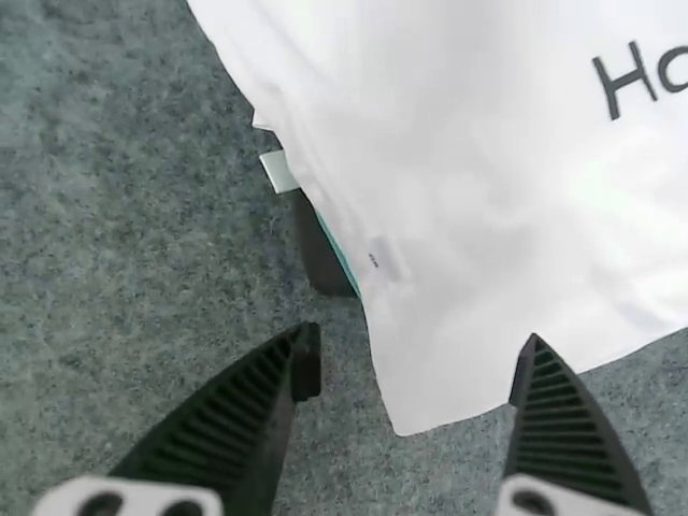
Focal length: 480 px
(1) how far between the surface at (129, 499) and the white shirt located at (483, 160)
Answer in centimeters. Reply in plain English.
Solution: Going straight from the surface at (129, 499) to the white shirt located at (483, 160) covers 12.0 cm.
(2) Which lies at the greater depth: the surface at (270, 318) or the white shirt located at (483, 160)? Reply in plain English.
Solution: In this photo, of the surface at (270, 318) and the white shirt located at (483, 160), the more distant one is the surface at (270, 318).
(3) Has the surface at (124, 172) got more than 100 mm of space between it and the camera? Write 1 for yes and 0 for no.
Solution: 1
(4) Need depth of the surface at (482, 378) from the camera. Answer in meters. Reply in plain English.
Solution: The camera sees the surface at (482, 378) at a depth of 0.153 m.
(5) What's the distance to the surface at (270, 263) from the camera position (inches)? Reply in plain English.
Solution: Along the camera's viewing axis, the surface at (270, 263) is 7.5 in out.
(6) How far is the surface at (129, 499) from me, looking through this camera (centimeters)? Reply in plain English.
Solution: Along the camera's viewing axis, the surface at (129, 499) is 7.1 cm out.
